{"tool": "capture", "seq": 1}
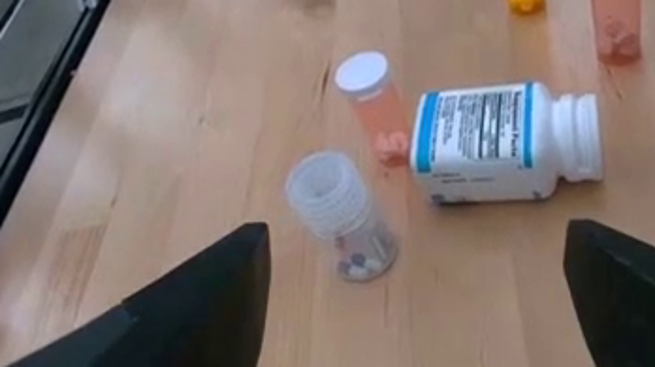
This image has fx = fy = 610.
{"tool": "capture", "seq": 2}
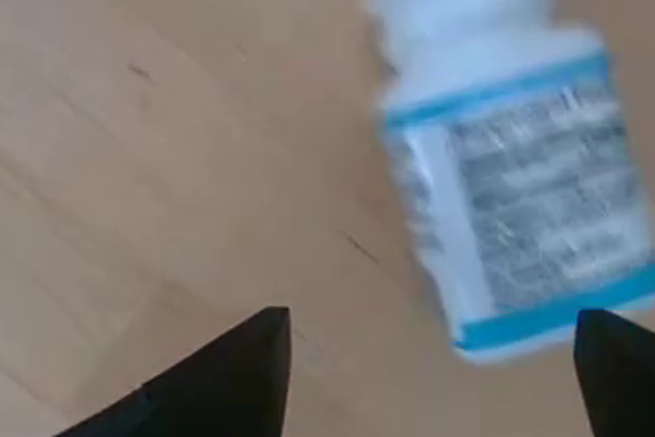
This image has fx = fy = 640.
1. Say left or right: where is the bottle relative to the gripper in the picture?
right
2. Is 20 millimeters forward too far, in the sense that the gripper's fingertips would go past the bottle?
nope
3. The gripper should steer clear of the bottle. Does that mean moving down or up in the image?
down
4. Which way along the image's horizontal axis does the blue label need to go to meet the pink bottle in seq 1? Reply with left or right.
left
